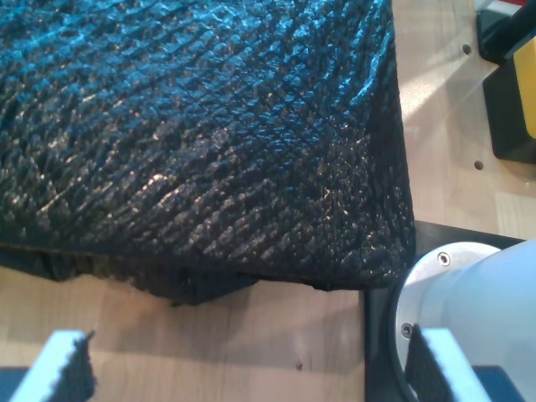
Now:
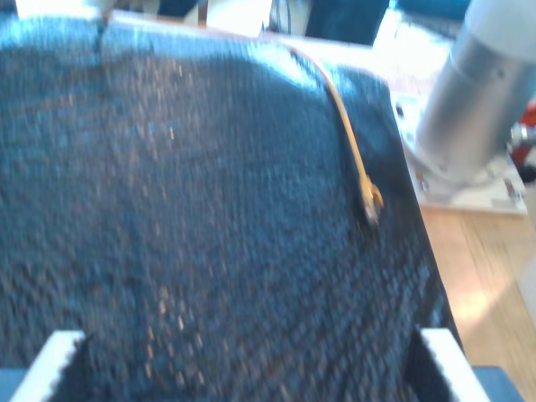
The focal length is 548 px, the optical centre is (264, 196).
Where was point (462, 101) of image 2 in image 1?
out of view
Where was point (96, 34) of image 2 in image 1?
out of view
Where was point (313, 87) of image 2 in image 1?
out of view
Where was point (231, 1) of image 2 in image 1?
out of view
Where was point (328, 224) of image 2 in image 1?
out of view
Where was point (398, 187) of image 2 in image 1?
out of view
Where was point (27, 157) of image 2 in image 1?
out of view
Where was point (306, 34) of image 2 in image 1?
out of view
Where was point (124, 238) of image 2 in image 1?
out of view
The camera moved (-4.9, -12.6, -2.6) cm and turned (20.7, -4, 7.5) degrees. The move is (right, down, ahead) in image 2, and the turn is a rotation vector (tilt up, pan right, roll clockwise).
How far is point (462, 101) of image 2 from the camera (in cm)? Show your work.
Same point in image 1: out of view, so can't triangulate
Depth ≈ 58.1 cm
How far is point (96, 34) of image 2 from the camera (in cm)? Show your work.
Same point in image 1: out of view, so can't triangulate
Depth ≈ 56.0 cm
